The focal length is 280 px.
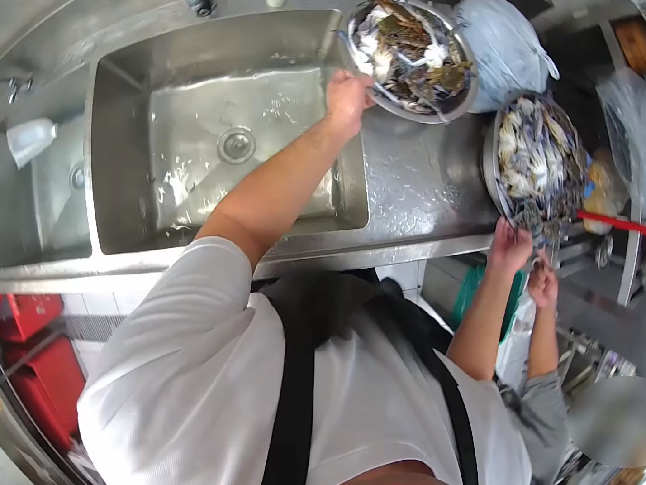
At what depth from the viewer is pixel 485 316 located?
1.360 feet

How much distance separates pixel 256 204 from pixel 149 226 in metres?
0.613

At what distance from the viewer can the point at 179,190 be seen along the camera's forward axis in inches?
30.72

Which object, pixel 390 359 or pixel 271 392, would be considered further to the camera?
pixel 390 359

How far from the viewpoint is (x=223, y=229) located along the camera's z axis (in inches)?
12.24

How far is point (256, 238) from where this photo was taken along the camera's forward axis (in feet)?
1.075

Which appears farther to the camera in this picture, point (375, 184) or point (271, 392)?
point (375, 184)

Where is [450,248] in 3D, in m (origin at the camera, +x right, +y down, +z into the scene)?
(0.284, 0.015, 0.574)

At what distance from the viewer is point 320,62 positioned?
691 mm

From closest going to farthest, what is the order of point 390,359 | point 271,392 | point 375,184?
point 271,392, point 390,359, point 375,184

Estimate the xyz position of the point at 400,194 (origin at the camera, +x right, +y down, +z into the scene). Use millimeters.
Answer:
(160, -97, 551)

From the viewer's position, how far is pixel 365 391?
0.188 m

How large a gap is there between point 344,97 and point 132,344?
411 mm

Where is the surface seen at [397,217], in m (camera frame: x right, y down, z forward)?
(0.153, -0.051, 0.558)

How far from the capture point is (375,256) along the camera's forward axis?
0.536m

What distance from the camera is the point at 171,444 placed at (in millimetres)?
105

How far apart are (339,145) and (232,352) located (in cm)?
32.2

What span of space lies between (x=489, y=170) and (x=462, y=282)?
0.717 m

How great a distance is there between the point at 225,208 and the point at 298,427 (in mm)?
254

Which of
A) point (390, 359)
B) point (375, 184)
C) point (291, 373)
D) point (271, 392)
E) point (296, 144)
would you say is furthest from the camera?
point (375, 184)

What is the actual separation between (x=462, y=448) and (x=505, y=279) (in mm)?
370

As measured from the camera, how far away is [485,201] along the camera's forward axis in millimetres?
598
